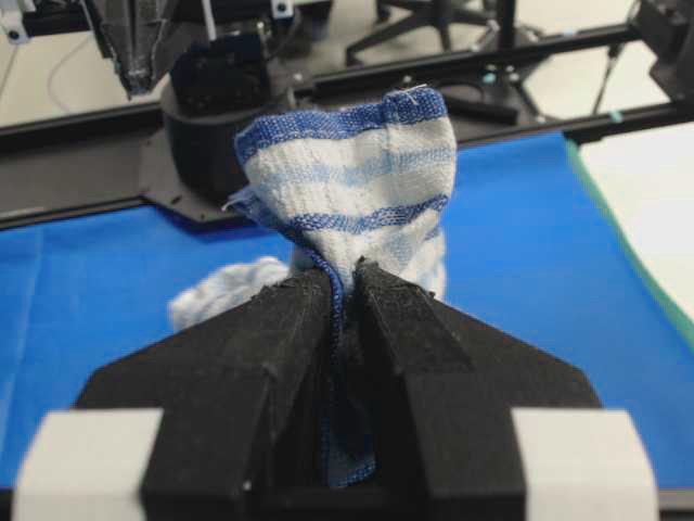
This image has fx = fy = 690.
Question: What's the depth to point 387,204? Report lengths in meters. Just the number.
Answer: 0.165

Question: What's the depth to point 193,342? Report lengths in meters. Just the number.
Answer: 0.106

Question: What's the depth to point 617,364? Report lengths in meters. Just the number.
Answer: 0.496

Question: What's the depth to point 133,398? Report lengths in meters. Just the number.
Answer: 0.090

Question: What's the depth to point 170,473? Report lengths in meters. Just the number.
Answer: 0.074

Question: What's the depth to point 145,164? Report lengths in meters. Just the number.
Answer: 0.706

